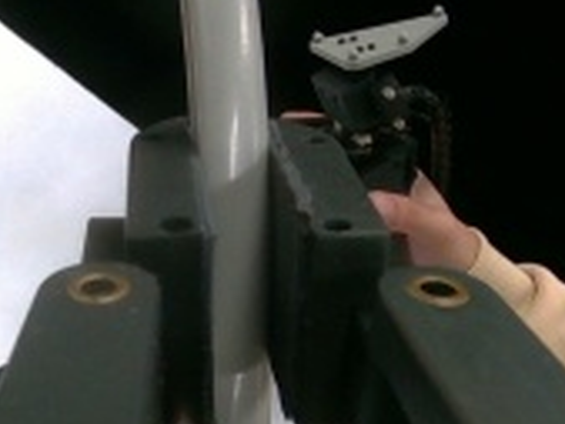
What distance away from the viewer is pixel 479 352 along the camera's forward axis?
0.237 ft

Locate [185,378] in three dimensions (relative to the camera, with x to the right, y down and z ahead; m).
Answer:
(-0.012, 0.020, 0.087)

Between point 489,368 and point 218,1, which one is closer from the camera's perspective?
point 489,368

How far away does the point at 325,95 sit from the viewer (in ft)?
1.387

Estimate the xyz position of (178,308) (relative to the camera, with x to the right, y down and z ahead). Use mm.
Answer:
(-12, 12, 86)

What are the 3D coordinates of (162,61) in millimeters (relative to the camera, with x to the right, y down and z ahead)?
(-237, -293, 1417)

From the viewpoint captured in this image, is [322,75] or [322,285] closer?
[322,285]

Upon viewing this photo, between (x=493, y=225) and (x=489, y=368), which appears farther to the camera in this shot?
(x=493, y=225)

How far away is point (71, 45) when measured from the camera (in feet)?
4.772

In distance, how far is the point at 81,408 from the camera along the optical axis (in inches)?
2.35

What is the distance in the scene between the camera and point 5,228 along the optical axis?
43.8 cm

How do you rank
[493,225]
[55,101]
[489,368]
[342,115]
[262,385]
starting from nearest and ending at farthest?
[489,368]
[262,385]
[342,115]
[55,101]
[493,225]

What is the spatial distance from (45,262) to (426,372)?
1.319 feet

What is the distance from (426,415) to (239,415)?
0.036 metres

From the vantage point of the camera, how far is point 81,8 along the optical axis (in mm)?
1417

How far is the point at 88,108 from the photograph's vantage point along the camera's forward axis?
0.607 meters

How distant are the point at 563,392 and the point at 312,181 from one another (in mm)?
42

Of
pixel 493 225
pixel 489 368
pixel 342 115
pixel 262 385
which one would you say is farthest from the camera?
pixel 493 225

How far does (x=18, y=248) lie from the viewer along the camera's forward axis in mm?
431

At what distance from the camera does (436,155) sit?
1.444 feet

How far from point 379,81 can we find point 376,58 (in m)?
0.019

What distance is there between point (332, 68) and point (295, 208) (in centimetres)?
34.5
